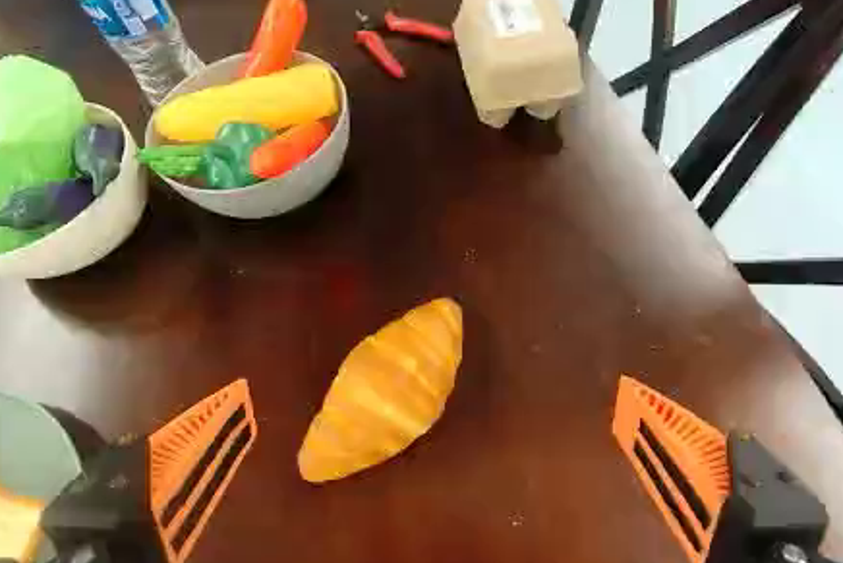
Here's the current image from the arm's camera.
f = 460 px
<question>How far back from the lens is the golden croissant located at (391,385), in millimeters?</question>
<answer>277 millimeters</answer>
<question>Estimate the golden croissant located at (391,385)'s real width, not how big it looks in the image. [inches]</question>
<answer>3 inches</answer>
